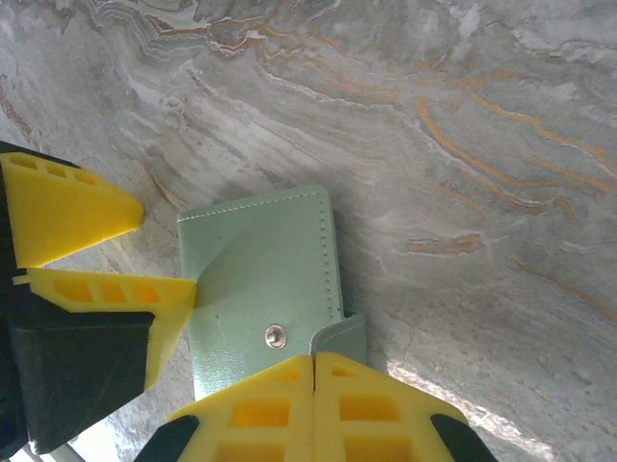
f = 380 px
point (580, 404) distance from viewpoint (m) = 0.109
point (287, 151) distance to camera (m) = 0.152
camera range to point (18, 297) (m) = 0.101
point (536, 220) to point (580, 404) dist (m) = 0.055
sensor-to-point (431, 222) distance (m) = 0.127
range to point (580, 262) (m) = 0.107
